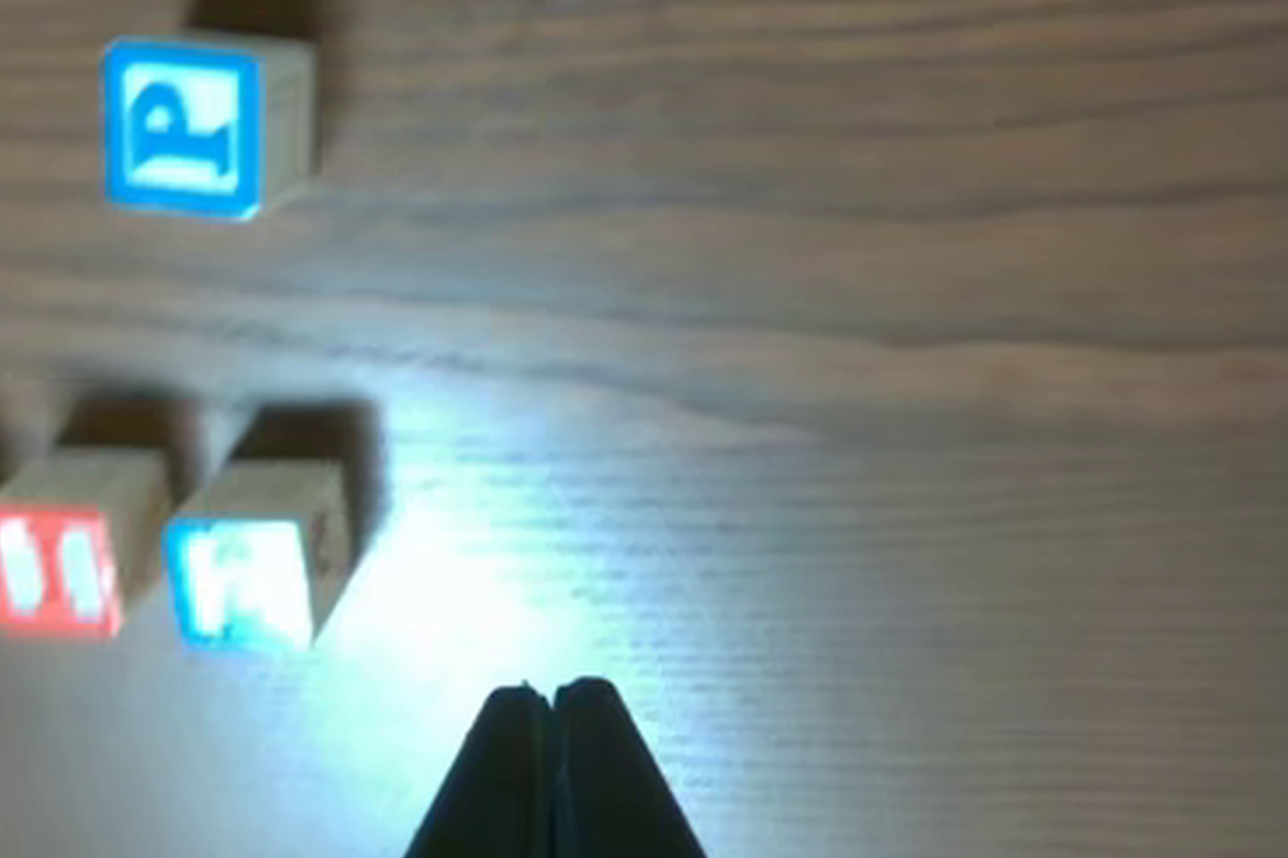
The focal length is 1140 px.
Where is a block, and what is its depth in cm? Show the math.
Position in the image: (208, 92)
Edges: (106, 127), (313, 127)
Size in the image = 313 - 106 = 207 px
Physical size ≈ 3.9 cm
Depth = focal length · physical size / size in the image = 1140 · 3.9 / 207 = 21.5 cm
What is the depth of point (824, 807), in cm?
26.6
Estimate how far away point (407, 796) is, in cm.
28.3
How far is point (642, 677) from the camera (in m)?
0.263
